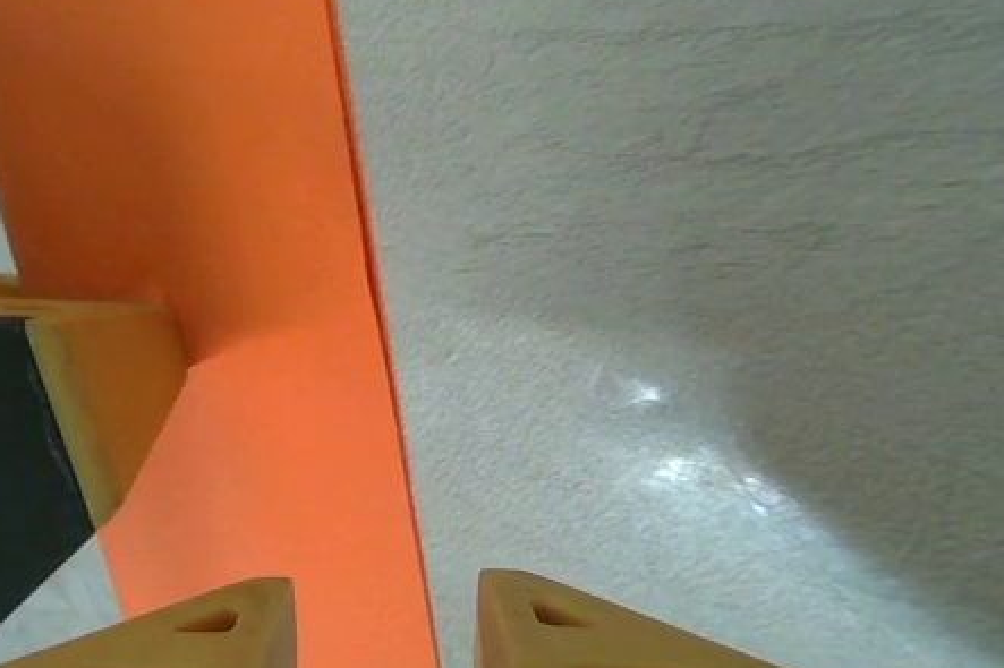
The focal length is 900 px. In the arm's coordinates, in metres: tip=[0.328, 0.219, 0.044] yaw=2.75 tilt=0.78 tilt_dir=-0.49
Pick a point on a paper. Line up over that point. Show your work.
Paper: at (162, 93)
Spot straight below the gripper: (572, 479)
Gap right in the picture ≈ -0.085 m
Gap up in the picture ≈ 0.040 m
Picture right, in the arm's axes = (cos(yaw), sin(yaw)) = (cos(2.75), sin(2.75)) = (-0.924, 0.382)
Picture up, in the arm's axes = (-sin(yaw), cos(yaw)) = (-0.382, -0.924)
Move = gap right · picture right + gap up · picture up = -0.085 · (-0.924, 0.382) + 0.040 · (-0.382, -0.924) = (0.063, -0.069) m
Target = tip + move = (0.328, 0.219) + (0.063, -0.069) = (0.391, 0.150) m
Distance to move = √(0.063² + (-0.069)²) = 0.093 m
Already lined up (within 0.02 m)? 0.093 ≥ 0.02, so no
